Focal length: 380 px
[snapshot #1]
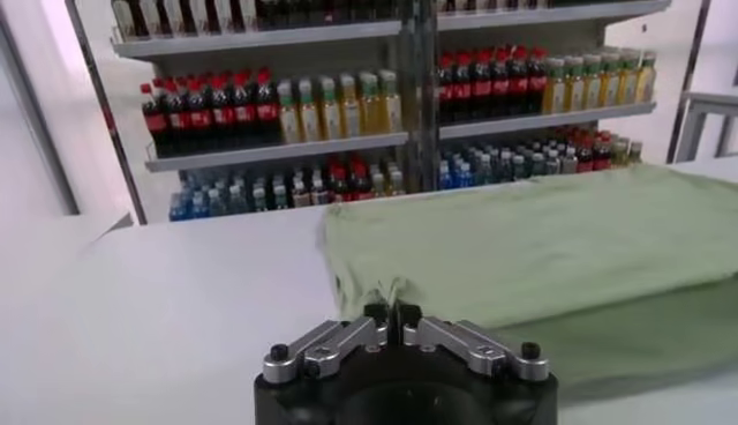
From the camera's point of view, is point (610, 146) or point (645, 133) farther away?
point (645, 133)
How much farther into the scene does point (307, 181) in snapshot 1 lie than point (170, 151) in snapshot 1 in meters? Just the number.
0.19
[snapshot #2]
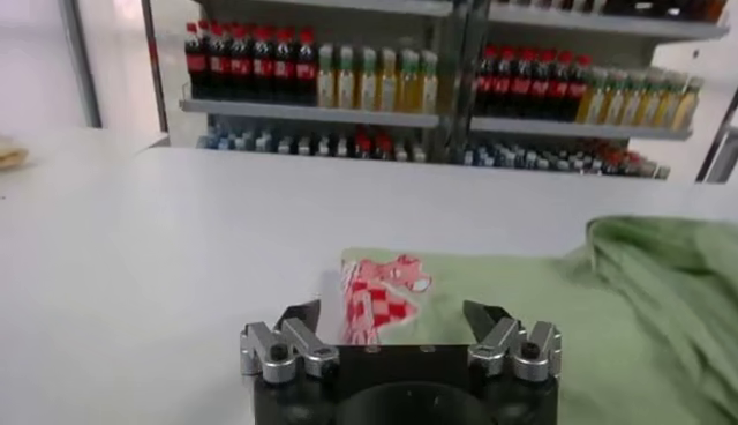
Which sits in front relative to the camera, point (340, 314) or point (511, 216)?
point (340, 314)
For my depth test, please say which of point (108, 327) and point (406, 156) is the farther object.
point (406, 156)
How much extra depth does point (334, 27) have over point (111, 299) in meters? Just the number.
1.25
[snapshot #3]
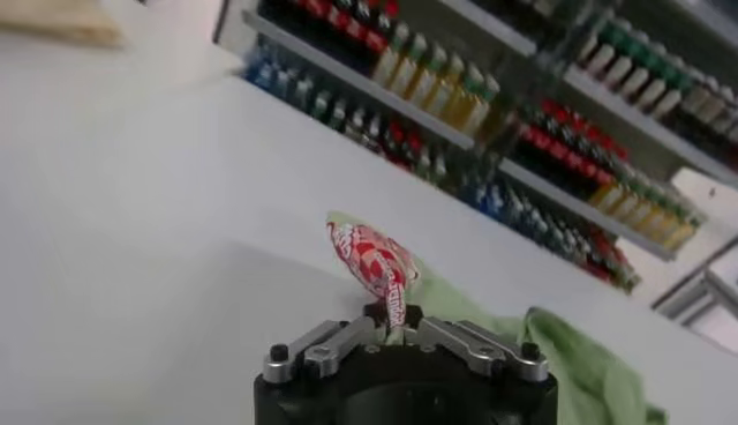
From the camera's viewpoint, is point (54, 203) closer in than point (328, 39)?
yes
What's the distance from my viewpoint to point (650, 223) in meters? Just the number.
1.50
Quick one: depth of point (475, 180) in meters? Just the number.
1.33
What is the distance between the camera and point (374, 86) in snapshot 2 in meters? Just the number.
1.33
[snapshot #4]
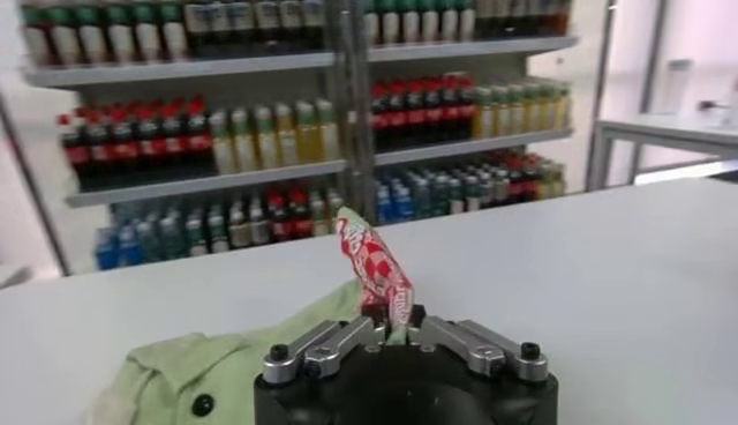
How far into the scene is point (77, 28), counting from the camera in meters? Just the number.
1.10
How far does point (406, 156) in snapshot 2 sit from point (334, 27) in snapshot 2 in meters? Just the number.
0.59
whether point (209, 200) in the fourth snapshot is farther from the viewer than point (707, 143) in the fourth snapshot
yes
